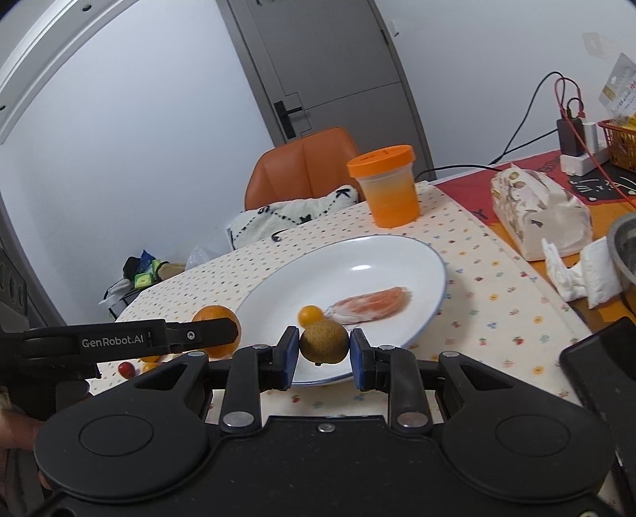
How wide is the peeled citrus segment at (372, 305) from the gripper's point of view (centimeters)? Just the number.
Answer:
2.5
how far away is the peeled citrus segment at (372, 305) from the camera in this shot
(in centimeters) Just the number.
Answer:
25.2
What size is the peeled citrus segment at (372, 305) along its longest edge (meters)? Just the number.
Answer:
0.080
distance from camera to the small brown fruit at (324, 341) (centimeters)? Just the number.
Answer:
12.6
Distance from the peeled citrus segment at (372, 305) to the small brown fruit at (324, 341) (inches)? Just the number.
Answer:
5.2
